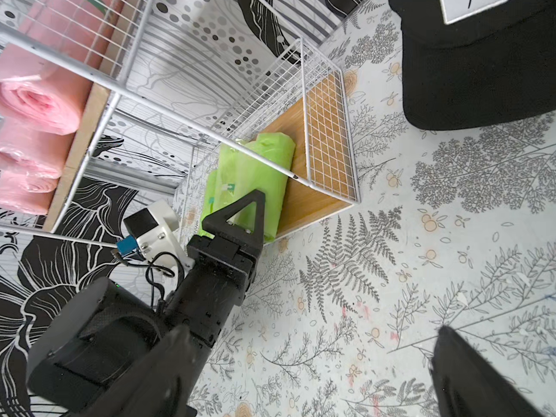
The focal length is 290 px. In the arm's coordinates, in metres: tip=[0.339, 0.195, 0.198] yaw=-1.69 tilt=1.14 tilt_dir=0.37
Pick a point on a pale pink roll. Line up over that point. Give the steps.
Pale pink roll: at (25, 151)
Going straight down, the gripper lands at: (497, 339)
Offset right in the image ≈ -0.210 m
Offset up in the image ≈ 0.117 m
Image right, in the arm's axes = (cos(yaw), sin(yaw)) = (cos(-1.69), sin(-1.69)) = (-0.119, -0.993)
Image up, in the arm's axes = (-sin(yaw), cos(yaw)) = (0.993, -0.119)
Move = offset right · image right + offset up · image up = -0.210 · (-0.119, -0.993) + 0.117 · (0.993, -0.119) = (0.141, 0.195) m
Target = tip + move = (0.339, 0.195) + (0.141, 0.195) = (0.480, 0.390) m
Distance to move = √(0.141² + 0.195²) = 0.241 m
Lined up before the move (within 0.02 m)? 0.241 ≥ 0.02, so no
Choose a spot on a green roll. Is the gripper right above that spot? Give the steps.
Green roll: at (211, 176)
Going straight down, the gripper lands at: (497, 339)
Offset right in the image ≈ -0.370 m
Offset up in the image ≈ 0.231 m
Image right, in the arm's axes = (cos(yaw), sin(yaw)) = (cos(-1.69), sin(-1.69)) = (-0.119, -0.993)
Image up, in the arm's axes = (-sin(yaw), cos(yaw)) = (0.993, -0.119)
Move = offset right · image right + offset up · image up = -0.370 · (-0.119, -0.993) + 0.231 · (0.993, -0.119) = (0.273, 0.340) m
Target = tip + move = (0.339, 0.195) + (0.273, 0.340) = (0.612, 0.535) m
Distance to move = √(0.273² + 0.340²) = 0.436 m
Lined up (within 0.02 m)? 0.436 ≥ 0.02, so no
